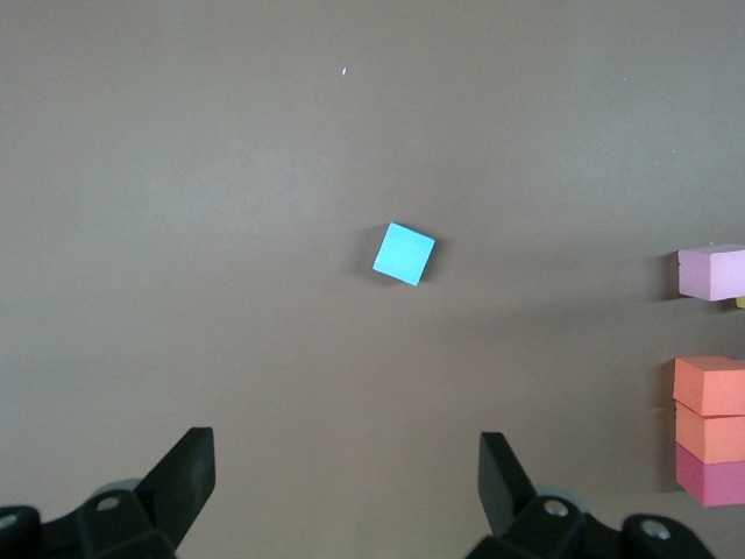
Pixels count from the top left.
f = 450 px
Question: The arm sets a ruler down so it separates the pink block near column 712, row 270 from the light blue block near column 404, row 253. Which side of the ruler is the pink block near column 712, row 270 on in the image, left or right?
Answer: Right.

Question: A tray lid slides in from the camera's right side. Which is hidden first: the pink block near column 712, row 270 or the light blue block near column 404, row 253?
Answer: The pink block.

